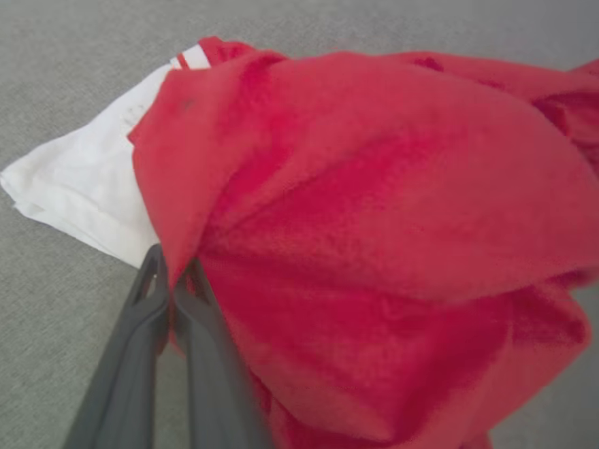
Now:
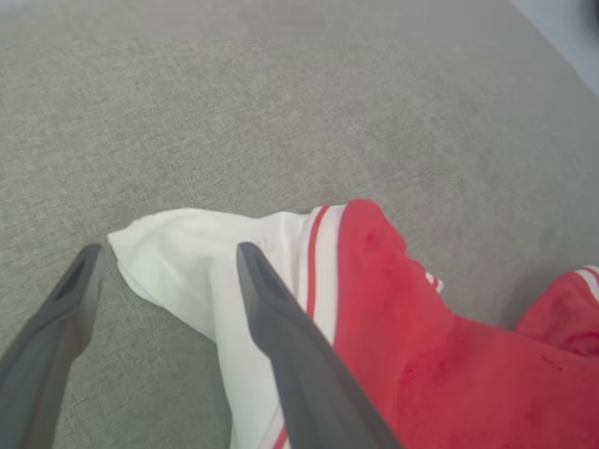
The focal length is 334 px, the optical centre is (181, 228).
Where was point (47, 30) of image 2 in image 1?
out of view
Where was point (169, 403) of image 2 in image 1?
[72, 339]
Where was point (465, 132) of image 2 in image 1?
[375, 16]
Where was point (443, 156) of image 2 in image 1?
[350, 44]
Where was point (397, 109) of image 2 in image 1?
[291, 14]
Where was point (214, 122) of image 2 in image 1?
[95, 76]
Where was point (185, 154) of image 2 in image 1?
[68, 112]
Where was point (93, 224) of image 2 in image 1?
out of view
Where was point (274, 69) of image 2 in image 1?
[153, 12]
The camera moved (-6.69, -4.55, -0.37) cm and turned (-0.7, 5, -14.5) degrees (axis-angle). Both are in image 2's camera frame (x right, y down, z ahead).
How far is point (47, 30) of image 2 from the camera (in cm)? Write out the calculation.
Match in image 1: out of view, so can't triangulate
Depth by eye ≈ 22.2 cm
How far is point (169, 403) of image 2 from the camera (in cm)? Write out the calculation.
Match in image 1: (72, 339)
Lens distortion: small
Corrected for the turn = (72, 339) rotated by (0.7, -5, 14.5) degrees = (14, 303)
Shift in x = 14 − 169 = -155 px
Pixels from centre = 14 − 181 = -167 px
Depth = (focal length × move right − pixels from centre × move ahead) / shift = (334 × (-6.69) − (-167) × (-0.37)) / (-155) = (-2234.46 − 61.79) / (-155) = -2296.25 / (-155) = 14.8 cm
